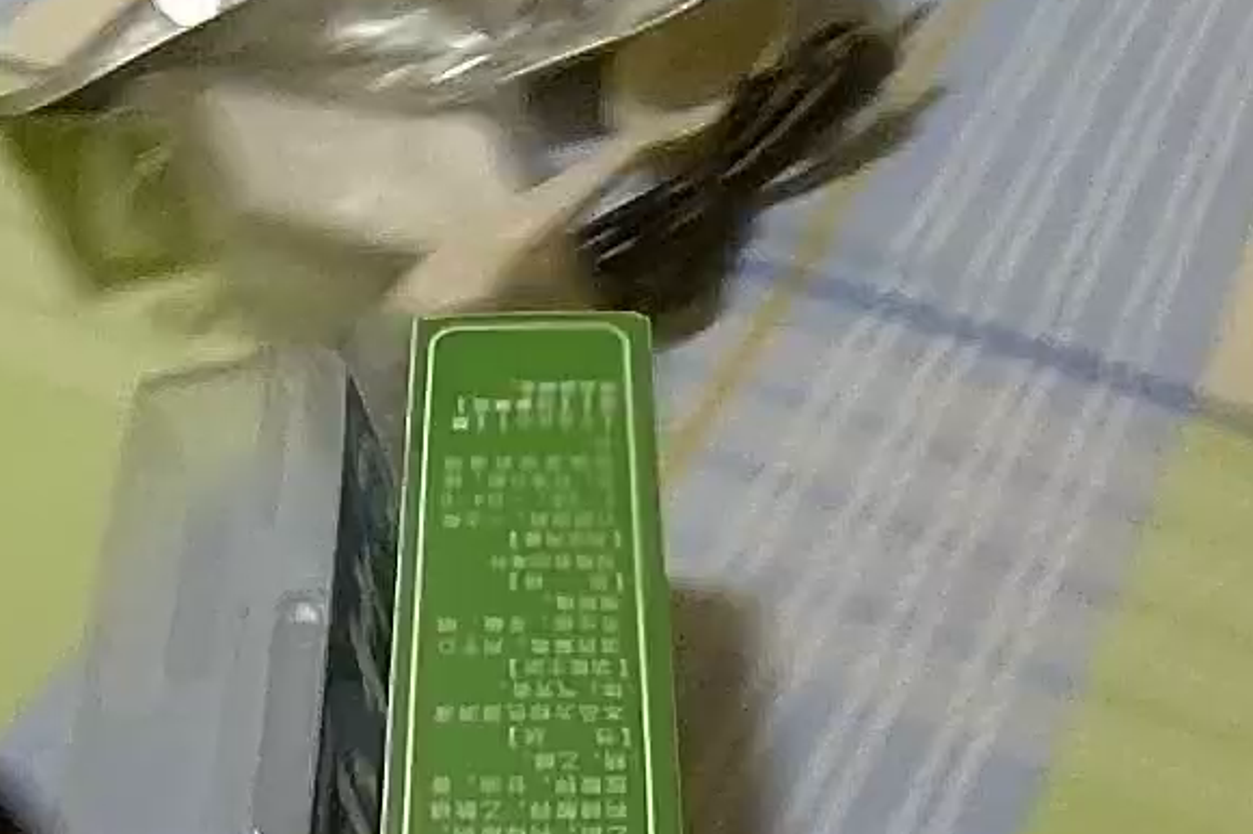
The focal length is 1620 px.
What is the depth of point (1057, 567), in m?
0.24
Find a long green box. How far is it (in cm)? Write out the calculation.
Location: (532, 744)
Edge pixels: (385, 754), (679, 750)
Size in pixels = √((679 − 385)² + (754 − 750)²) = 294 px
Physical size ≈ 2.4 cm
Distance = focal length × physical size / size in pixels = 1620 × 2.4 / 294 = 13.2 cm
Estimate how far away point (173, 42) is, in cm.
28.0
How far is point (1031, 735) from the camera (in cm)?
22.1
